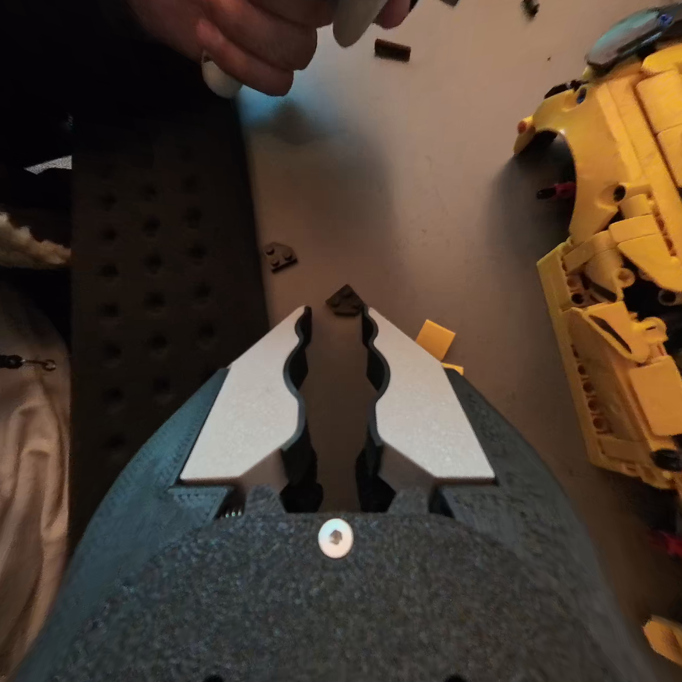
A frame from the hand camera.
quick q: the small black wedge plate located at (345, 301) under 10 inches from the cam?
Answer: Yes.
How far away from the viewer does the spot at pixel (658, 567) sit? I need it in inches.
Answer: Its depth is about 4.8 inches.
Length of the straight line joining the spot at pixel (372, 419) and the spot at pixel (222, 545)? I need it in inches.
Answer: Looks like 1.7 inches.
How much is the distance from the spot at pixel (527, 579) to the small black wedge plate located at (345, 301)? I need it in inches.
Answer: The distance is about 5.1 inches.
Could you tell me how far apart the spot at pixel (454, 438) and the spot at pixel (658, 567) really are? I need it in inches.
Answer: 5.4 inches
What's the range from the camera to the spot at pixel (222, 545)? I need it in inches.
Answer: 1.9 inches, roughly.
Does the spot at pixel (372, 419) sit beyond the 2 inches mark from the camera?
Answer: Yes.
